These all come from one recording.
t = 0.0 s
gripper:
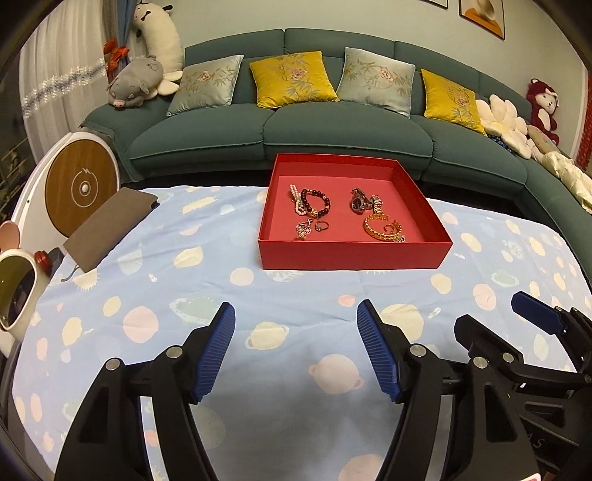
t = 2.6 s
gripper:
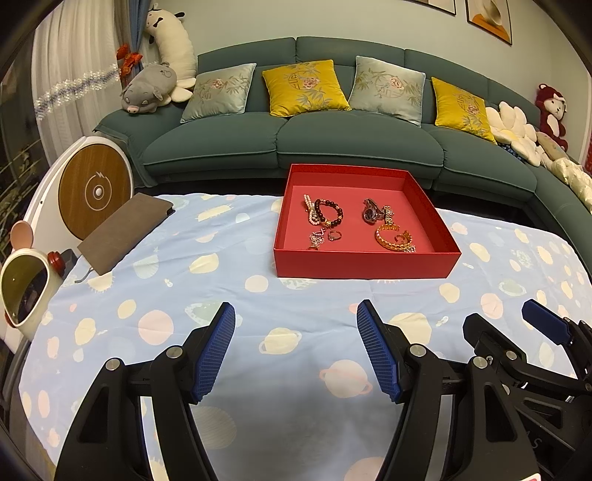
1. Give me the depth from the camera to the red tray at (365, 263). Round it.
Maybe 26 centimetres.
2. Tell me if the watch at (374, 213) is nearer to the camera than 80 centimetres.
yes
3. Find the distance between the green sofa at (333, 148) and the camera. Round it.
Approximately 81 centimetres.
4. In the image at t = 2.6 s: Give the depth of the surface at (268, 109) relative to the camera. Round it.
113 centimetres or so.
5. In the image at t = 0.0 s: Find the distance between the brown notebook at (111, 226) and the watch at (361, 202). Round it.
My estimate is 45 centimetres.
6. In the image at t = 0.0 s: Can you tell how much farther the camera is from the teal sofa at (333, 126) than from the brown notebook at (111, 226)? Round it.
47 centimetres.
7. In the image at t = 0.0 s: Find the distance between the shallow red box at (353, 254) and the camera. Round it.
26 centimetres, roughly.
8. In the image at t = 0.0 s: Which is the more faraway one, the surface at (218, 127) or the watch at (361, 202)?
The more distant is the surface at (218, 127).
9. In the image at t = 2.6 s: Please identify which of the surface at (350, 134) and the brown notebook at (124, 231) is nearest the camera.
That would be the brown notebook at (124, 231).
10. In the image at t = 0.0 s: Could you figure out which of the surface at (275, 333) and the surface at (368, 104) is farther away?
The farther one is the surface at (368, 104).
